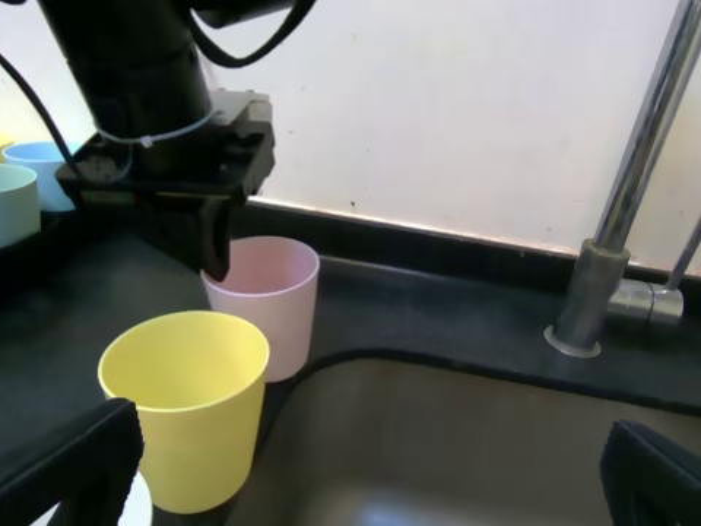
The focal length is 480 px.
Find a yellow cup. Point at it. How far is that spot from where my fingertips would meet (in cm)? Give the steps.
Where the fingertips would meet: pixel (373, 437), depth: about 9.7 cm
Yellow cup: pixel (184, 364), depth: about 26.4 cm
Forward = object depth - fingertip depth = 26.4 - 9.7 = 16.7 cm
Right of the fingertips: about -10.4 cm
Down from the fingertips: about 1.9 cm
Straight-line distance = sqrt(forward^2 + right^2 + down^2) = sqrt(16.7^2 + (-10.4)^2 + 1.9^2) = 19.8 cm
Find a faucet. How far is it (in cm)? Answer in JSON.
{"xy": [605, 294], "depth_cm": 37.6}
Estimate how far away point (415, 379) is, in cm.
38.0
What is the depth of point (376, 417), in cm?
34.8
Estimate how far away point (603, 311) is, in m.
0.384
